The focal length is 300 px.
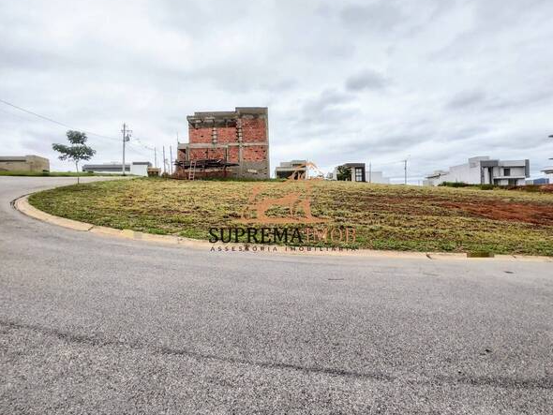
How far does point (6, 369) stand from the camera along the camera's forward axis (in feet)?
6.47

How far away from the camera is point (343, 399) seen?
173 cm

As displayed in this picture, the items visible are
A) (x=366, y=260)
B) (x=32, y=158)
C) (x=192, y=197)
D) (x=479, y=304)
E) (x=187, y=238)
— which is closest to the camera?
(x=479, y=304)

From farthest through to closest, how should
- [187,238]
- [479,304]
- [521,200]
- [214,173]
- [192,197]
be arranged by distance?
[214,173]
[521,200]
[192,197]
[187,238]
[479,304]

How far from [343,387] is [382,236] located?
6468 mm

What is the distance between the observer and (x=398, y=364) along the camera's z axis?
2087 millimetres

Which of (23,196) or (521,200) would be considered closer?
(23,196)

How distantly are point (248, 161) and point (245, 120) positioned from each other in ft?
13.1

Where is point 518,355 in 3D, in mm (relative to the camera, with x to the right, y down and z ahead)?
(1885, 1152, 2253)

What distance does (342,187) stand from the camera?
725 inches

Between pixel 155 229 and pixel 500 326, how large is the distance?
705cm

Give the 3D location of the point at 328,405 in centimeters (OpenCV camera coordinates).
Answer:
(30, 114, 169)

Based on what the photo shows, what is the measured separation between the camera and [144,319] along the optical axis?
8.88ft

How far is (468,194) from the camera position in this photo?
58.7 ft

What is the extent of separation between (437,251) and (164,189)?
12.3 m

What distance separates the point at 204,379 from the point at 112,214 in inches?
322

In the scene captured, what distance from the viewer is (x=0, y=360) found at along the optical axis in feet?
6.79

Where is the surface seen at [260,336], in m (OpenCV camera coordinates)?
(-0.13, 1.07, 2.45)

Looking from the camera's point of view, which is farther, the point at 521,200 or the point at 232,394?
the point at 521,200

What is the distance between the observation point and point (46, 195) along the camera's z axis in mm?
11330

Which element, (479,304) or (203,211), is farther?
(203,211)

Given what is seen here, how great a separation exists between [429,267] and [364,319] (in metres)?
3.06

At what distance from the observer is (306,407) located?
5.45 ft
